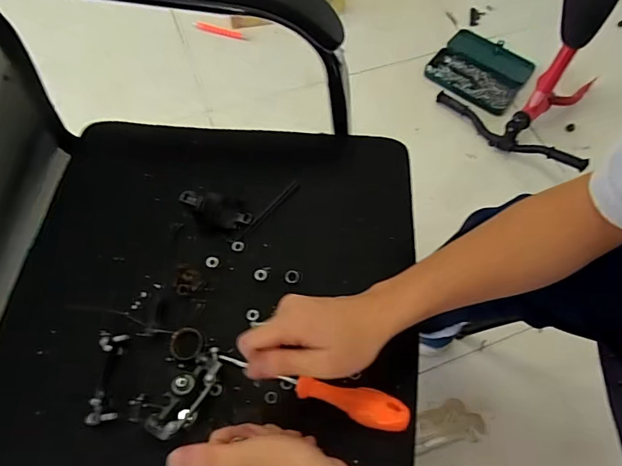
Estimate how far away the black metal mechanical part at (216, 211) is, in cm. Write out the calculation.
Edge pixels: (178, 197), (251, 222)
True span ≈ 8.9 cm
Span in the image = sqrt((251 - 178)^2 + (222 - 197)^2) = 77 px
Focal length ≈ 440 px
Depth = focal length * true span / span in the image = 440 * 8.9 / 77 = 50.9 cm
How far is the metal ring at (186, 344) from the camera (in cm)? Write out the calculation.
Edge pixels: (186, 327), (186, 361)
True span ≈ 3.5 cm
Span in the image = 361 - 327 = 34 px
Depth = focal length * true span / span in the image = 440 * 3.5 / 34 = 45.3 cm
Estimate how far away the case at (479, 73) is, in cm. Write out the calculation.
Edge pixels: (440, 49), (517, 94)
True span ≈ 25.0 cm
Span in the image = sqrt((517 - 440)^2 + (94 - 49)^2) = 89 px
Depth = focal length * true span / span in the image = 440 * 25.0 / 89 = 123.6 cm
